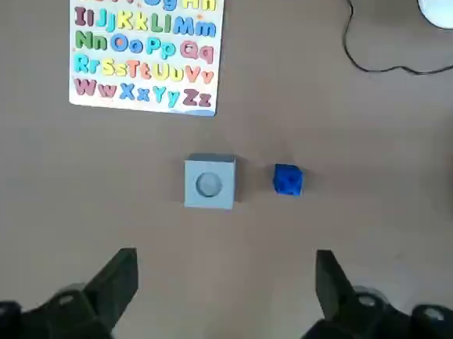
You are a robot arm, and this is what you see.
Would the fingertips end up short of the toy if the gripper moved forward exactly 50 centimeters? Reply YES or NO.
NO

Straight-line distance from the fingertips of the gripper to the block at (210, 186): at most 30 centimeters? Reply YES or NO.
NO

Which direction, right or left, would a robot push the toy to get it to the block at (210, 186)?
left

